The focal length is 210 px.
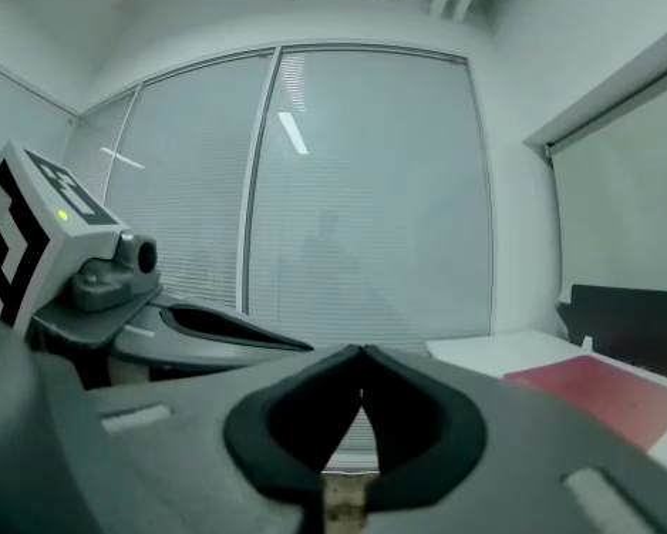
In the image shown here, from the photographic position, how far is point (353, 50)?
911mm

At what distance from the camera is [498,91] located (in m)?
0.802

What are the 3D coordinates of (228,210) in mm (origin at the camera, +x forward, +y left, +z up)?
(1004, 529, 271)

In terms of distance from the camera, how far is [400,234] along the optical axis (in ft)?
3.043

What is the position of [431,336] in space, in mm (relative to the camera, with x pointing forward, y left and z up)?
(928, -449, -336)

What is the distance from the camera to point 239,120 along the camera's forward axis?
990 mm

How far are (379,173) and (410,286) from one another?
1.812 feet

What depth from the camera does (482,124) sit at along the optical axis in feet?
2.734

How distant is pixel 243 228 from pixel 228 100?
816 millimetres

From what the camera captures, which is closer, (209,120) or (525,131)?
(525,131)

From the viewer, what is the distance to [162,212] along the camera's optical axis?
1062mm

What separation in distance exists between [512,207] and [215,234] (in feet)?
4.967

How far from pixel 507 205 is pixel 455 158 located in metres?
0.359

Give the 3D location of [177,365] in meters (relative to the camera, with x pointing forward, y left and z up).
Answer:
(0.085, 0.071, -0.046)

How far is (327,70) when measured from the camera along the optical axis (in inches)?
36.71

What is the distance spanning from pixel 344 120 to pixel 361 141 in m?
0.155

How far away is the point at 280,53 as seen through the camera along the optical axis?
944 mm

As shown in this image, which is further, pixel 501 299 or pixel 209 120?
pixel 209 120

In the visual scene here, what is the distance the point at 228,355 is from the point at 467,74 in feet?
5.438

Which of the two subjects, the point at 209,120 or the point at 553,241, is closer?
the point at 553,241

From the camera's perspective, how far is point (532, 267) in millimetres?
831
